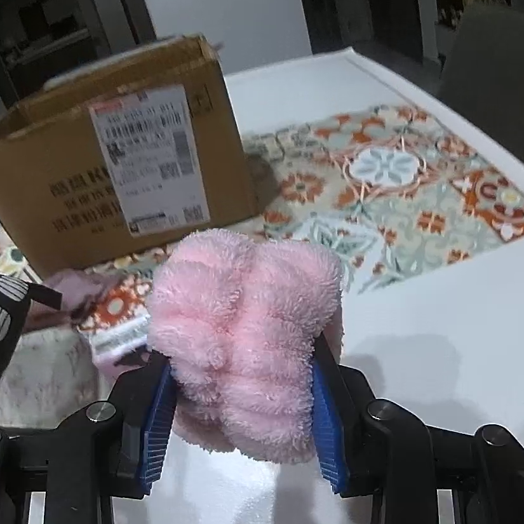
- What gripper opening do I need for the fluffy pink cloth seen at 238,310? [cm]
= 4.4
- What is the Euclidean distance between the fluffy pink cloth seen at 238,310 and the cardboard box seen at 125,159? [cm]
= 23.0
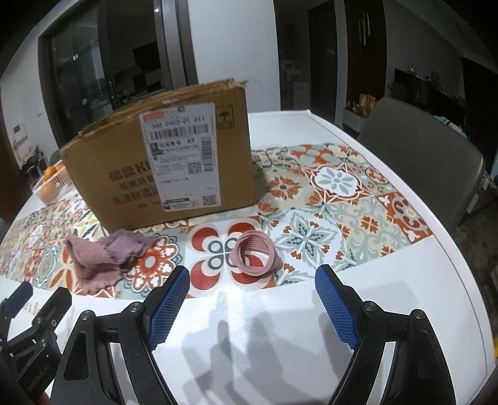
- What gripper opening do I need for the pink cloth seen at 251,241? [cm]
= 4.2
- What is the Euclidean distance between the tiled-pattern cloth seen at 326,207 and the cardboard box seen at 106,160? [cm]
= 27.4
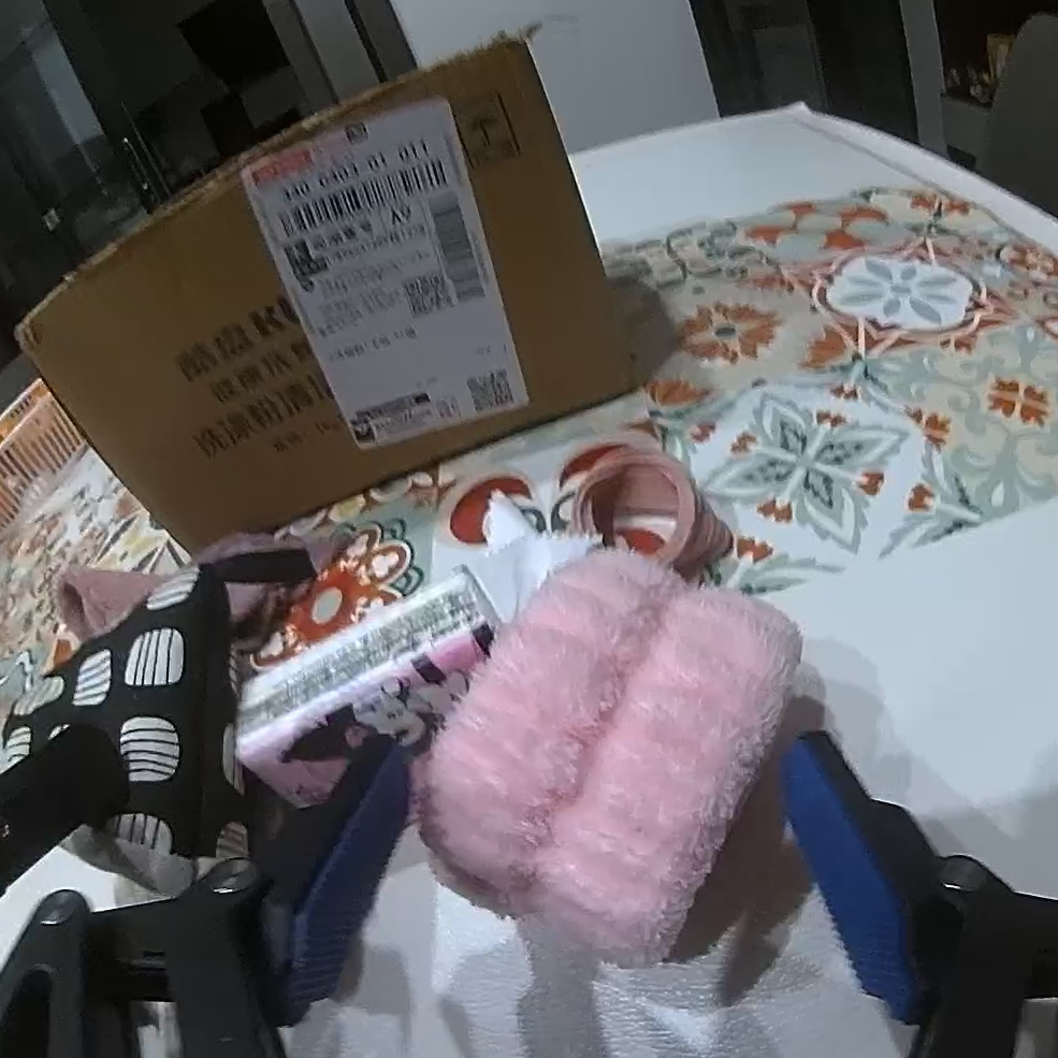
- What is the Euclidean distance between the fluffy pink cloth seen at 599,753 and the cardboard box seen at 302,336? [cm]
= 19.3
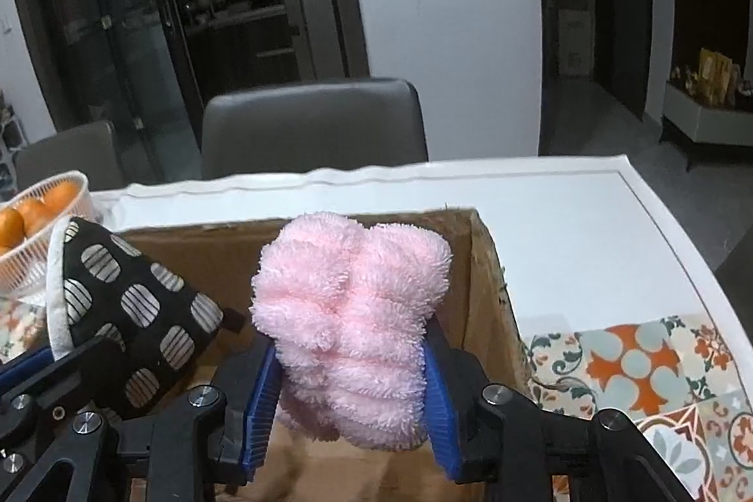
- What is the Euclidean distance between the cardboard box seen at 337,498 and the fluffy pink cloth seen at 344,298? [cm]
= 18.2
